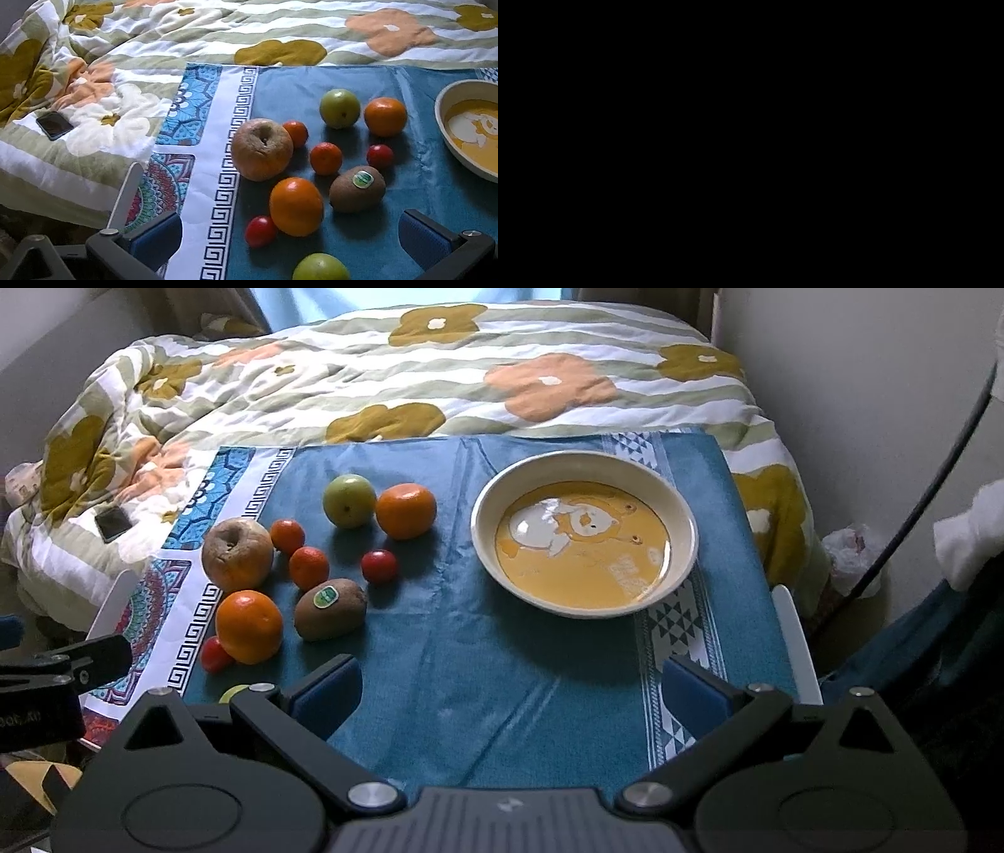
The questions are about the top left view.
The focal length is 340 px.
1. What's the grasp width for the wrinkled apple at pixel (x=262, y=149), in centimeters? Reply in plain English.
The true width of the wrinkled apple at pixel (x=262, y=149) is 7.0 cm.
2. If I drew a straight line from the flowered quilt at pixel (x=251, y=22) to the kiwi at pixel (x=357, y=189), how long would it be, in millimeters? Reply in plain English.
The actual distance between the flowered quilt at pixel (x=251, y=22) and the kiwi at pixel (x=357, y=189) is close to 865 mm.
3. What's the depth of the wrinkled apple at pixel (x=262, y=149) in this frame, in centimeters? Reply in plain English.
In camera coordinates, the wrinkled apple at pixel (x=262, y=149) has a depth of 36.2 cm.
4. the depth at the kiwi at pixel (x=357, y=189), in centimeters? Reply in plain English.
Seen from the camera, the kiwi at pixel (x=357, y=189) lies at a depth of 34.8 cm.
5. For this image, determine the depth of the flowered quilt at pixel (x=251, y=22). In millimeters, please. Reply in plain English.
The camera is separated from the flowered quilt at pixel (x=251, y=22) by 1070 mm.
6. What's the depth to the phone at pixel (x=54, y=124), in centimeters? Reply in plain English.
The camera is separated from the phone at pixel (x=54, y=124) by 76.8 cm.
